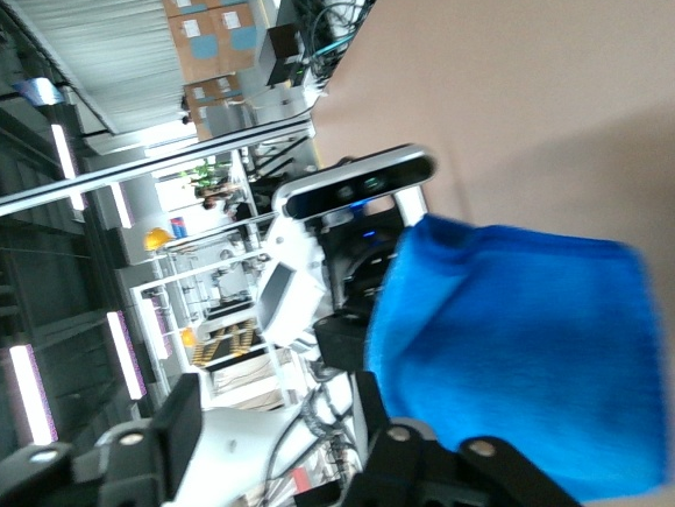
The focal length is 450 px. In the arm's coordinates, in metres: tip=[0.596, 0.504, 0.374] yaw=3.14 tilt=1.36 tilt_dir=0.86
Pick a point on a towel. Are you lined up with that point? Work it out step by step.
Towel: pixel (512, 357)
Where the gripper would land if lowered straight down: (627, 269)
Gap right in the image ≈ 0.014 m, ignoring height (the point only appears left of the landing spot because of the viewpoint)
Gap up in the image ≈ -0.019 m
Image right, in the arm's axes = (cos(yaw), sin(yaw)) = (cos(3.14), sin(3.14)) = (-1.000, 0.002)
Image up, in the arm's axes = (-sin(yaw), cos(yaw)) = (-0.002, -1.000)
Move = gap right · image right + gap up · image up = 0.014 · (-1.000, 0.002) + (-0.019) · (-0.002, -1.000) = (-0.014, 0.019) m
Goal = tip + move = (0.596, 0.504) + (-0.014, 0.019) = (0.582, 0.523) m
Length of the move = √((-0.014)² + 0.019²) = 0.024 m
Lined up (within 0.02 m)? 0.024 ≥ 0.02, so no
